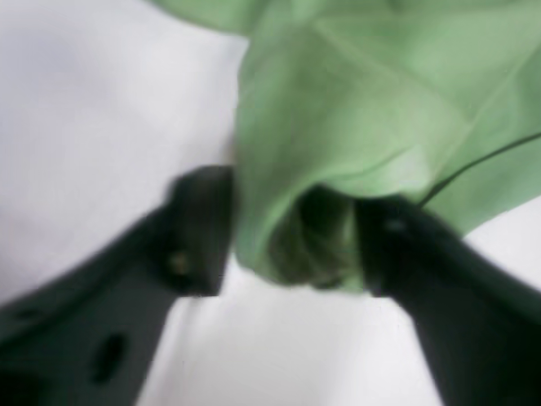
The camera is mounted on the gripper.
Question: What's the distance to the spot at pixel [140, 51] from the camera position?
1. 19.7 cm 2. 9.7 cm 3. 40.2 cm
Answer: 1

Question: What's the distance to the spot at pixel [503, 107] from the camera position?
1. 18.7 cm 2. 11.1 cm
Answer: 1

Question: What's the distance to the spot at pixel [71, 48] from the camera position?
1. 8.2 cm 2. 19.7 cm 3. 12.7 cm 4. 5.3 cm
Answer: 2

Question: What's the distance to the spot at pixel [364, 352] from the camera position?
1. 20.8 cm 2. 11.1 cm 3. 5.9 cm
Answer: 1

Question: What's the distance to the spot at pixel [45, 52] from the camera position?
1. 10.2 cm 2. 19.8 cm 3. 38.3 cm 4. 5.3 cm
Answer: 2

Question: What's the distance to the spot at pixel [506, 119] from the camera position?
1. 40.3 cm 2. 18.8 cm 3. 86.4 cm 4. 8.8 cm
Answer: 2

